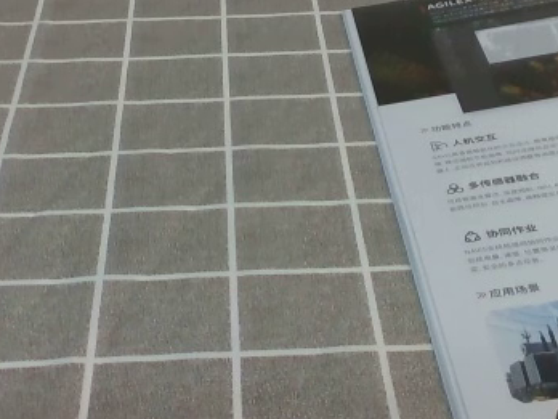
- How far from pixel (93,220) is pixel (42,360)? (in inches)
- 2.8 inches.
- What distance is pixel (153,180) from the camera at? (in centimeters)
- 39.4 centimeters.
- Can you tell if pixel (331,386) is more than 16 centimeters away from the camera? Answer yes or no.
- Yes.
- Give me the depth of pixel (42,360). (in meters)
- 0.319 meters.
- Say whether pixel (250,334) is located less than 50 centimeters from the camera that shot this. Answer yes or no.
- Yes.
